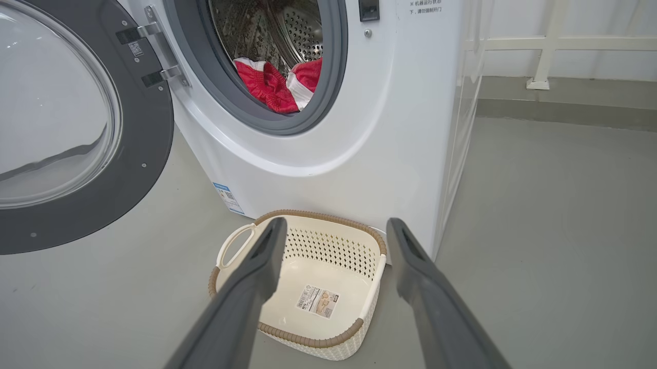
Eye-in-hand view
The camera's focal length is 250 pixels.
**Question:** I want to know how far the perforated steel drum at (287, 26) is from the camera.
**Answer:** I'd say 58.0 cm.

**Question:** Compute the depth of the spot at (369, 147) in camera coordinates.
**Answer:** Around 35.4 cm.

**Question:** I'd like the distance from the camera to the spot at (353, 223).
**Answer:** It's 47.0 cm away.

**Question:** How much is the distance from the perforated steel drum at (287, 26) to the spot at (462, 66)?
**Answer:** Close to 47.1 cm.

